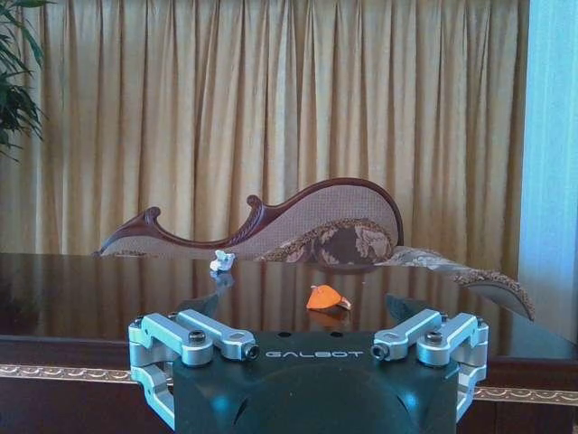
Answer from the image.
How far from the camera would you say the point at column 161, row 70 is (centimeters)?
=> ~245.8 cm.
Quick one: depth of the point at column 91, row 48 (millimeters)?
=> ~2452 mm.
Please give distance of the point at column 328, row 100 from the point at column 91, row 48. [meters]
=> ~1.693 m.
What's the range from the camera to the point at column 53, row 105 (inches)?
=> ~97.1 in.
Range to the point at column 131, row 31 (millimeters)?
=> ~2444 mm.
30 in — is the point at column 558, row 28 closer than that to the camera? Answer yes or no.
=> No.
